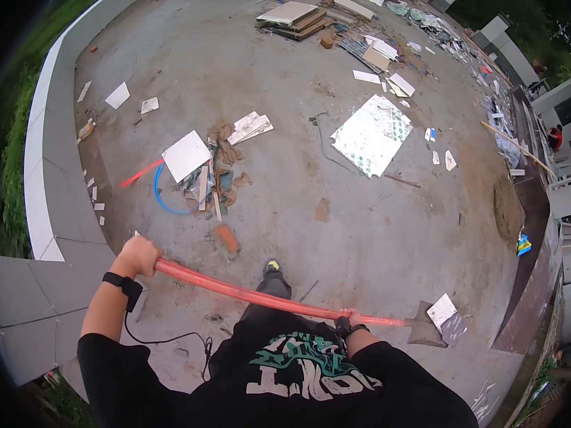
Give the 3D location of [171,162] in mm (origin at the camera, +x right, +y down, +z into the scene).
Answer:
(-810, -363, 1373)

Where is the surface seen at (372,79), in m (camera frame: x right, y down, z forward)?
(0.888, -1.444, 1.864)

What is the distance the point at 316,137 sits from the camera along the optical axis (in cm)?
158.3

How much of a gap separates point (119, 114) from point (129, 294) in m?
1.844

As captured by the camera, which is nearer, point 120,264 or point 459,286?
point 120,264

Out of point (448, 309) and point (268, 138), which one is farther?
point (268, 138)

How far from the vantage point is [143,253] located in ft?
1.271

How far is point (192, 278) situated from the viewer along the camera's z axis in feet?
1.490

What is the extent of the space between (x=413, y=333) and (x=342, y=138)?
141.9 cm

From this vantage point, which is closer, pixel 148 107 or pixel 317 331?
pixel 317 331

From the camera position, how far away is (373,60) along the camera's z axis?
1909 millimetres

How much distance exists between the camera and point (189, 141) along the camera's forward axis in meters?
1.417

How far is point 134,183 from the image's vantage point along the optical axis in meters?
1.321

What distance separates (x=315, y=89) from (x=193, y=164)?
3.891 feet

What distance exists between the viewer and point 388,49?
208.2 centimetres

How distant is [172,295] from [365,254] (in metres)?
1.347

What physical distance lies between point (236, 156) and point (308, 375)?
4.653ft

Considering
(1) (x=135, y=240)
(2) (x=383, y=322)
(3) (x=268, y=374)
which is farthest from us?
(2) (x=383, y=322)

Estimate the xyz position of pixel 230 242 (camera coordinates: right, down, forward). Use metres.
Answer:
(-0.324, 0.163, 1.246)

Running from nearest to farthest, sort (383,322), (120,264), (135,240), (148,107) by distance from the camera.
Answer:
1. (120,264)
2. (135,240)
3. (383,322)
4. (148,107)

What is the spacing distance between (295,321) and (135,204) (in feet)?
4.495

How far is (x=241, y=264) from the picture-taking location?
1.326m

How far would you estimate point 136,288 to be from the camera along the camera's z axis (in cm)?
38.7
